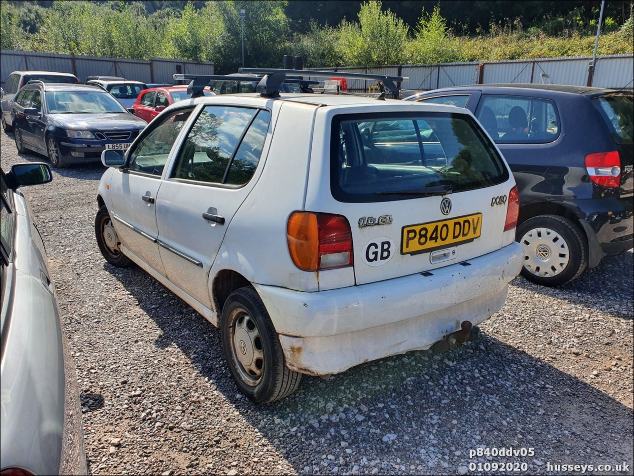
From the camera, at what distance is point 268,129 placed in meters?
2.68

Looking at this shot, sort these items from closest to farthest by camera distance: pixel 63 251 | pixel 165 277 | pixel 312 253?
pixel 312 253, pixel 165 277, pixel 63 251

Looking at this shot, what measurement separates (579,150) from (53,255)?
17.6 ft

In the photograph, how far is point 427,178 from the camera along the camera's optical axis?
8.78 feet

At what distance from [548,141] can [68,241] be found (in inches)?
211

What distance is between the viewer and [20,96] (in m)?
11.7

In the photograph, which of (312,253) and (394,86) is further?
(394,86)

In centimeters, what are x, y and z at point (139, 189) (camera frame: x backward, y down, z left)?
(-368, -38, 137)

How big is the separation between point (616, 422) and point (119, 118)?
33.2 feet

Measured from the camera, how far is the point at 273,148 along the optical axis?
2.58 meters

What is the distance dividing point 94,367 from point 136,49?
37606mm

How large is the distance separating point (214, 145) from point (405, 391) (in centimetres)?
198

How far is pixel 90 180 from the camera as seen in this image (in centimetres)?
900

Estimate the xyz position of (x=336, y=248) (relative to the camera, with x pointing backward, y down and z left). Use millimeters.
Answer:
(-2346, 51, -97)

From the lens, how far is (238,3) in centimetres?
3978

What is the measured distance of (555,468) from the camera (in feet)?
7.82

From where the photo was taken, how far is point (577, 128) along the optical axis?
14.3ft

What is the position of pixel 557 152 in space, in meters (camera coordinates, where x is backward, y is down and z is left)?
(-4.43, -0.80, -2.24)

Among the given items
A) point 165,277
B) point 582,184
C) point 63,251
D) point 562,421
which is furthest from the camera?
point 63,251

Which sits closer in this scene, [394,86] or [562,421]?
[562,421]

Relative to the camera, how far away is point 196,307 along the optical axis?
320 centimetres

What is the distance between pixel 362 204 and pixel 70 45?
3931 cm
